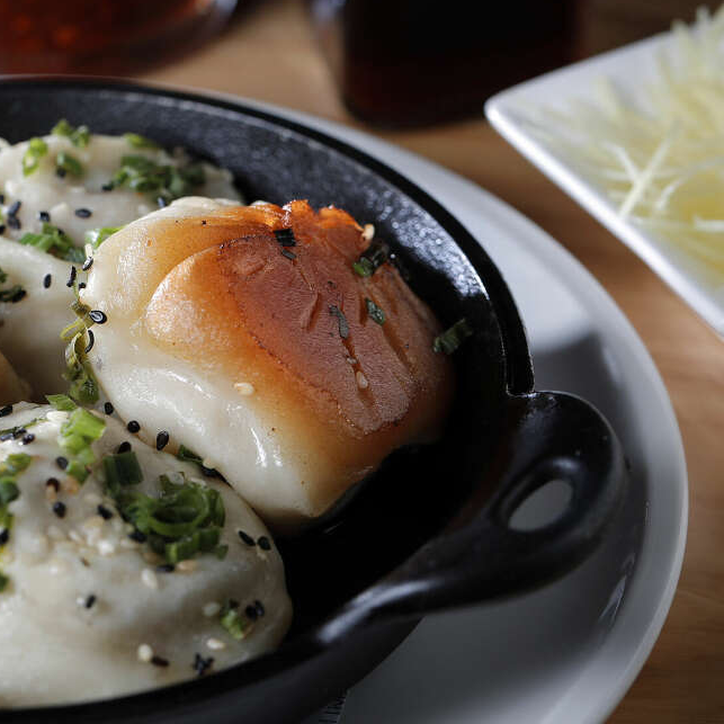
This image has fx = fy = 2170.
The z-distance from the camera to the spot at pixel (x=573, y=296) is 0.393 m.
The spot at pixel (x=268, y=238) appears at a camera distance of 0.340 m.
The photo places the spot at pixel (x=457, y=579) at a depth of 0.292 m.
